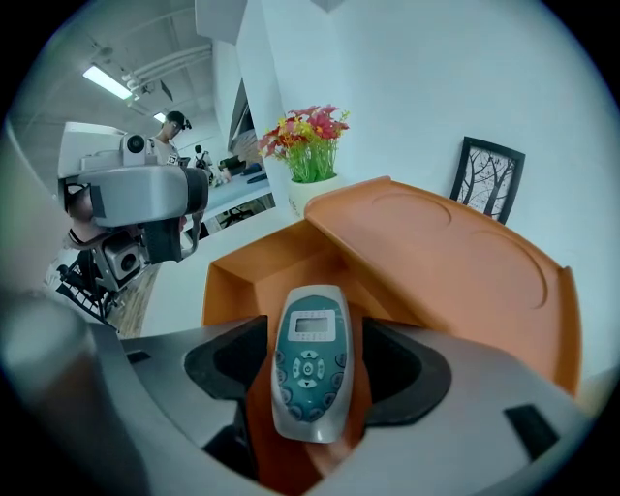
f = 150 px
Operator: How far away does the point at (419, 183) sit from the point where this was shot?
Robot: 27.4 cm
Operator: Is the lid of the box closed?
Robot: No, it's open.
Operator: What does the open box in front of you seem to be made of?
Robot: It seems to be made of plastic.
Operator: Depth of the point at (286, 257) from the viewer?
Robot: 17.6 cm
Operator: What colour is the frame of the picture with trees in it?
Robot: Black.
